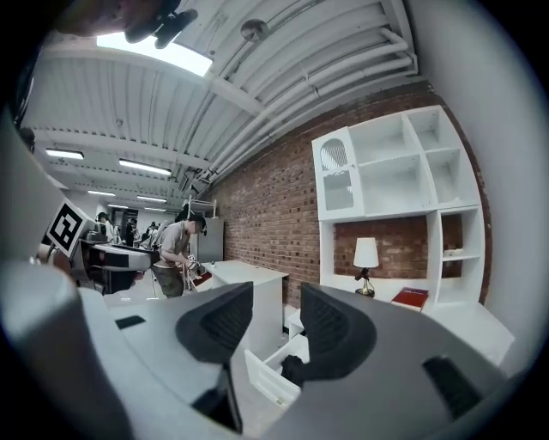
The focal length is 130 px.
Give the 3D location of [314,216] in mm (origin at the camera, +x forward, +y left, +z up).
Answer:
(1238, -355, 39)

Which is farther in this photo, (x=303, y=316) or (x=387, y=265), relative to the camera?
(x=387, y=265)

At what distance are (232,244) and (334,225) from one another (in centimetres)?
185.6

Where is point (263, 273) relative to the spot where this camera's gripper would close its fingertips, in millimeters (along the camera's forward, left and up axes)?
(1299, 154, -554)

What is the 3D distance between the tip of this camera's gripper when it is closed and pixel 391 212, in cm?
78.2

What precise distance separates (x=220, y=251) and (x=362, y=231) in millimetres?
2362

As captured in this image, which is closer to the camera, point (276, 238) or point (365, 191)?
point (365, 191)

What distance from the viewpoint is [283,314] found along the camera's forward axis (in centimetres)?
133.5

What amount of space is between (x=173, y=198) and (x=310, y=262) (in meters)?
5.892

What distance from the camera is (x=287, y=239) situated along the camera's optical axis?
56.76 inches

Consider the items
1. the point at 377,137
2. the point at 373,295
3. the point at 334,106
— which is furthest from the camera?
the point at 334,106

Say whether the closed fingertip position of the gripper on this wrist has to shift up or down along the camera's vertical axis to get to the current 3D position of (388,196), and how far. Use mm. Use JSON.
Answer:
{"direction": "up", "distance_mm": 223}

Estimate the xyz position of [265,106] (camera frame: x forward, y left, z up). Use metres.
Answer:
(1.463, 0.173, 1.568)

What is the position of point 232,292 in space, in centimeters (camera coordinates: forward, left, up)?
(8.4, 3.3, -5.2)

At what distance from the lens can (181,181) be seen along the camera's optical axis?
316.9 centimetres

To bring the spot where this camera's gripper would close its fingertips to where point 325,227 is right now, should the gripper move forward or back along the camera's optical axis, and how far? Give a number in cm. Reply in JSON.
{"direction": "forward", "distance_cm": 81.0}

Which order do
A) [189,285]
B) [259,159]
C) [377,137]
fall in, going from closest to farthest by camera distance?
[377,137], [259,159], [189,285]

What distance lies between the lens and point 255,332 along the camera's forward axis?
3.298 ft

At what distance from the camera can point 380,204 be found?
79.6 centimetres

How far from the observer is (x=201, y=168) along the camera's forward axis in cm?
295.6

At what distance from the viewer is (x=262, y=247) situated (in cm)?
171.1

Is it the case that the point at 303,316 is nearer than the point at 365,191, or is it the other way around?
the point at 303,316

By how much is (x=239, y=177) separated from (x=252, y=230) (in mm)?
1102

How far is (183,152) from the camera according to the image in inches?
89.75

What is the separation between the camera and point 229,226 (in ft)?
7.959

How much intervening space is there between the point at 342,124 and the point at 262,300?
6.289 ft

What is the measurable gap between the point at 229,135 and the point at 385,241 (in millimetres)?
2638
